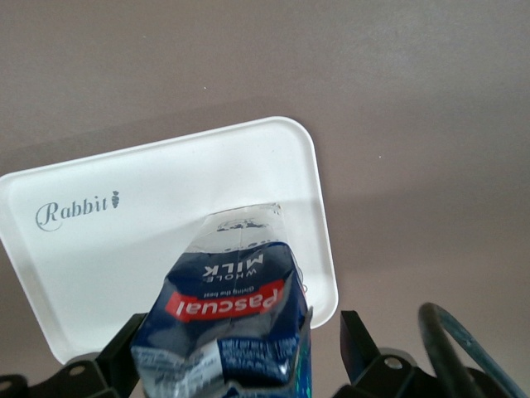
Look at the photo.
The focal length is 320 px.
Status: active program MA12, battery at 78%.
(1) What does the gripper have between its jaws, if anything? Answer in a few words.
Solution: A blue and white carton
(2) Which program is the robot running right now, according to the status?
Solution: The robot is running program MA12.
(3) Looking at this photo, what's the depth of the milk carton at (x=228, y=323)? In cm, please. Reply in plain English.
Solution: About 11.9 cm.
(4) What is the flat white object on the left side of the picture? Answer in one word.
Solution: Tray
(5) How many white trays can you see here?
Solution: There is one white tray.
